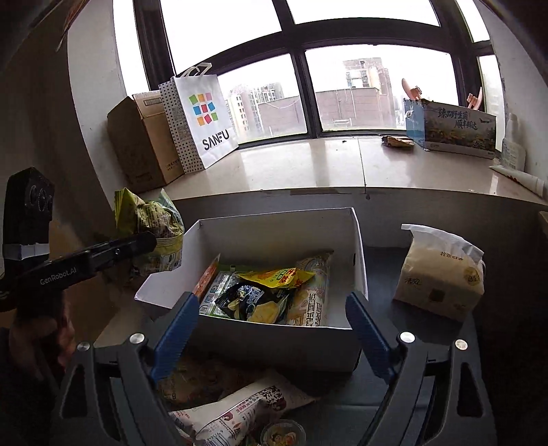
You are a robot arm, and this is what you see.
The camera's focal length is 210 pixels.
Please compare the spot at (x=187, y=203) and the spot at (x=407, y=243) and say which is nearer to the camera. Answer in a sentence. The spot at (x=187, y=203) and the spot at (x=407, y=243) differ in depth, and the closer of them is the spot at (x=407, y=243).
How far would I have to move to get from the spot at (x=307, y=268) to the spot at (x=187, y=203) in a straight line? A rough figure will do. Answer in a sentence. The Euclidean distance from the spot at (x=307, y=268) to the spot at (x=187, y=203) measures 36 cm.
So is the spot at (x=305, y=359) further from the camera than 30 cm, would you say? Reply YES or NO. NO
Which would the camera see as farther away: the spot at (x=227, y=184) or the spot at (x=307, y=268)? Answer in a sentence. Of the spot at (x=227, y=184) and the spot at (x=307, y=268), the one sitting further away is the spot at (x=227, y=184).
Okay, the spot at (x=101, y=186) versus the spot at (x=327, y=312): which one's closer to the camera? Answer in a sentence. Measured from the camera, the closer of the spot at (x=101, y=186) and the spot at (x=327, y=312) is the spot at (x=327, y=312).
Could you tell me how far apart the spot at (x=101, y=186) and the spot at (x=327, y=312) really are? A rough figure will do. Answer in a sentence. Going straight from the spot at (x=101, y=186) to the spot at (x=327, y=312) covers 91 cm.
